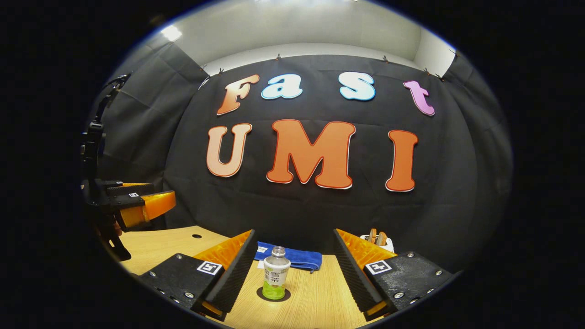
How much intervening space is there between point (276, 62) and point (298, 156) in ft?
2.470

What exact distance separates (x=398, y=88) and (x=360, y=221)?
0.736 m

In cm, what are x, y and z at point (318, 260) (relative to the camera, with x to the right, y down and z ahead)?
(8.9, 37.2, 41.9)

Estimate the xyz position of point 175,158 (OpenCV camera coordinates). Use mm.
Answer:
(-740, -66, 696)

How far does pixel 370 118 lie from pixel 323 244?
598 millimetres

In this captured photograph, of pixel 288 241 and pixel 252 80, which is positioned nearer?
pixel 288 241

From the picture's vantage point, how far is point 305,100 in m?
0.583

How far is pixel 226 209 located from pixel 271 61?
103.7 centimetres

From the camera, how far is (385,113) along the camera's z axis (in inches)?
19.19

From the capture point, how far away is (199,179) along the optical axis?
0.662 metres

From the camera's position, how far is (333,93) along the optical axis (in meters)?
0.556

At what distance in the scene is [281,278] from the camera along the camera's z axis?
0.181 meters

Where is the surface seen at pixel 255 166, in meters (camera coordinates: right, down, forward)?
(-0.160, -0.007, 0.592)

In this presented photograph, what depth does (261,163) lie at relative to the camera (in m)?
0.586

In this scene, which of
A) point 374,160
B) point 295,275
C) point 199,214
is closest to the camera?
point 295,275

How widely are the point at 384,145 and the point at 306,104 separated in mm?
373

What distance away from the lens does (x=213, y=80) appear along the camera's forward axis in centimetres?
84.7

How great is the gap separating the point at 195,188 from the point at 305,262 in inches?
26.65

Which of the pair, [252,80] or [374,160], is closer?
[374,160]

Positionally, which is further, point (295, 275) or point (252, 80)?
point (252, 80)

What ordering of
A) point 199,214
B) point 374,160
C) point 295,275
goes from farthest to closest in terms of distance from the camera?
point 199,214 → point 374,160 → point 295,275

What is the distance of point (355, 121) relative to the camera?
1.680ft

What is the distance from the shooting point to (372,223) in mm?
455
